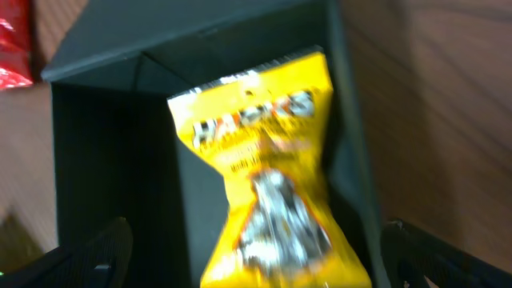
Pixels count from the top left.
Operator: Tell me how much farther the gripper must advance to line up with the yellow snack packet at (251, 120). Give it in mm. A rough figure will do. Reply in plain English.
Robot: It's 92 mm.
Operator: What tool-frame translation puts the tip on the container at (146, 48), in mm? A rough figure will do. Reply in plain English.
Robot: 67 mm to the left, 58 mm up and 98 mm forward to reach the container at (146, 48).
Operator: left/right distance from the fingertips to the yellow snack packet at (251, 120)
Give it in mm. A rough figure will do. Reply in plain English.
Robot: It's 2 mm to the left.
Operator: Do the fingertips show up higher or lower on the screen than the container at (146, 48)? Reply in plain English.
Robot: The fingertips are lower in the image.
